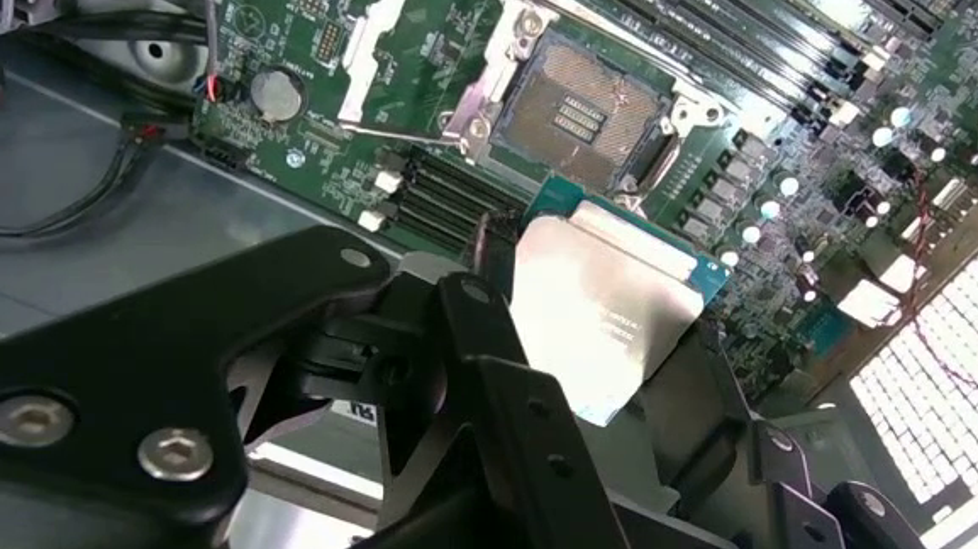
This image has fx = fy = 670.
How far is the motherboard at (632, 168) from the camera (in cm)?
28.9
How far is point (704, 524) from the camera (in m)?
0.113
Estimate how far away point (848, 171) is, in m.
0.289
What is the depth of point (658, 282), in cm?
14.3
